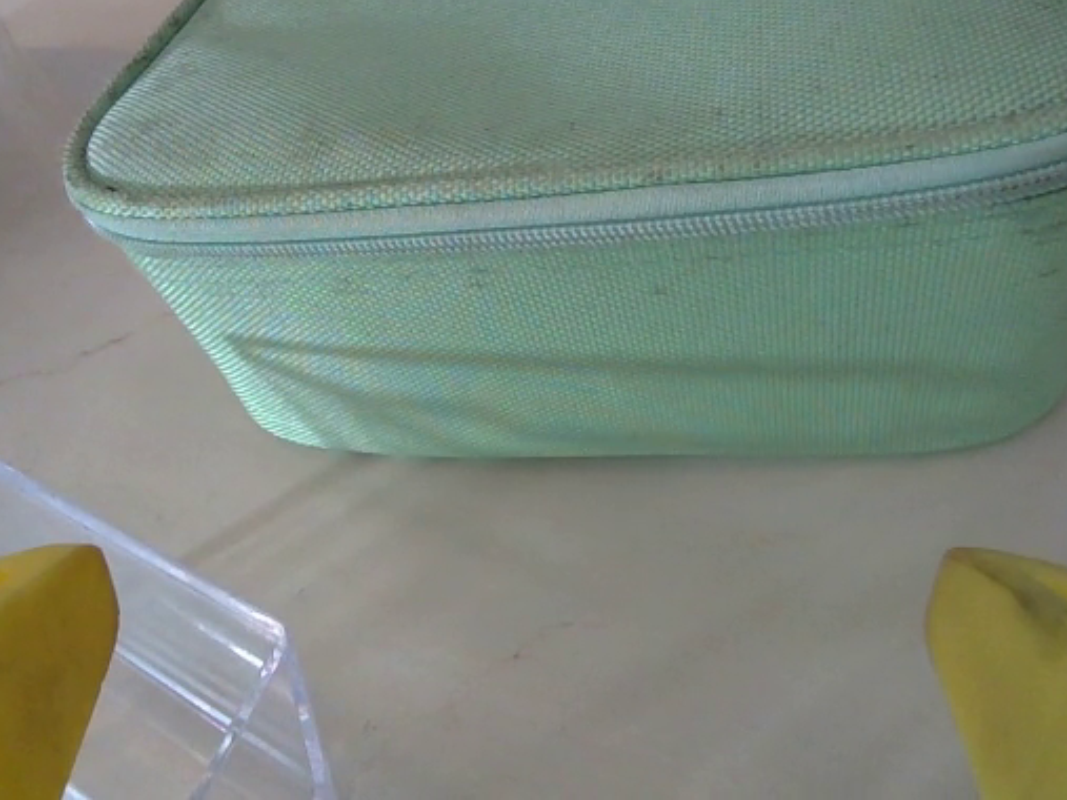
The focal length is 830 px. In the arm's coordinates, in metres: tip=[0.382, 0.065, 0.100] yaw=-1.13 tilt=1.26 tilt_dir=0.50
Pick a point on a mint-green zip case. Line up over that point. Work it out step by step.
Mint-green zip case: at (617, 150)
Where the gripper would land: (613, 797)
Offset right in the image ≈ 0.017 m
Offset up in the image ≈ 0.079 m
Image right, in the arm's axes = (cos(yaw), sin(yaw)) = (cos(-1.13), sin(-1.13)) = (0.427, -0.904)
Image up, in the arm's axes = (-sin(yaw), cos(yaw)) = (0.904, 0.427)
Move = offset right · image right + offset up · image up = 0.017 · (0.427, -0.904) + 0.079 · (0.904, 0.427) = (0.079, 0.018) m
Target = tip + move = (0.382, 0.065) + (0.079, 0.018) = (0.461, 0.083) m
Distance to move = √(0.079² + 0.018²) = 0.081 m
Lined up to begin with (within 0.02 m)? 0.081 ≥ 0.02, so no
